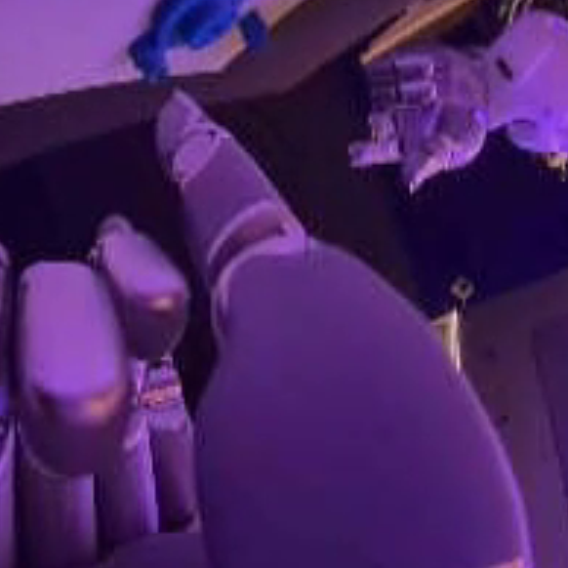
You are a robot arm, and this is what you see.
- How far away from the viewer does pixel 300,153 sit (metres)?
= 1.56
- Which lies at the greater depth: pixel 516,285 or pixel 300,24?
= pixel 516,285
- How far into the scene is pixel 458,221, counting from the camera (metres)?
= 2.67
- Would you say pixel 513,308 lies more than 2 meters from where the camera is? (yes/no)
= Yes
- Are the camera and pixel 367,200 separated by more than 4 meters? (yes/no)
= No
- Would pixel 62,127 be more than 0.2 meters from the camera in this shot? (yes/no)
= Yes
